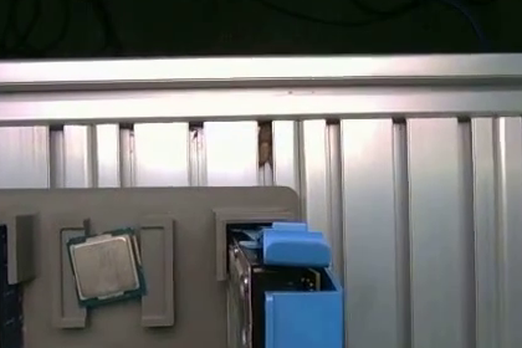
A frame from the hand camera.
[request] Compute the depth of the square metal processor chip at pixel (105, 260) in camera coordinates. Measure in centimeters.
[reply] 26.1 cm
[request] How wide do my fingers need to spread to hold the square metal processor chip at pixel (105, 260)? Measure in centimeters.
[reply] 3.6 cm
